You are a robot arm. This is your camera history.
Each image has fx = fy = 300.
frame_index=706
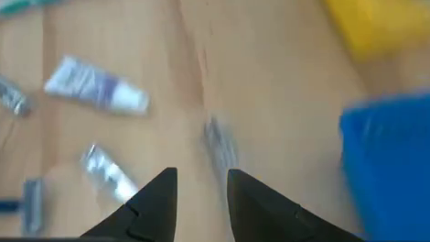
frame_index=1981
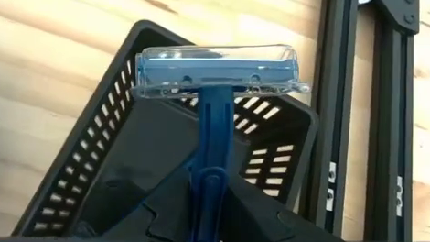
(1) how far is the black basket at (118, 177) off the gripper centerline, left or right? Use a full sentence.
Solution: The sideways correction needed to align the end effector with the black basket at (118, 177) is 4.9 cm left.
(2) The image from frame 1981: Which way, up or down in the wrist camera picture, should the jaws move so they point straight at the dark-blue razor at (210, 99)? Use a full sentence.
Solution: Per the wrist feed, pointing the jaws at the dark-blue razor at (210, 99) needs a move up.
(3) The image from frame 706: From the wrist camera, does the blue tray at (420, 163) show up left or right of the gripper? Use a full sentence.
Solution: To grasp the blue tray at (420, 163), the jaws have to slide right.
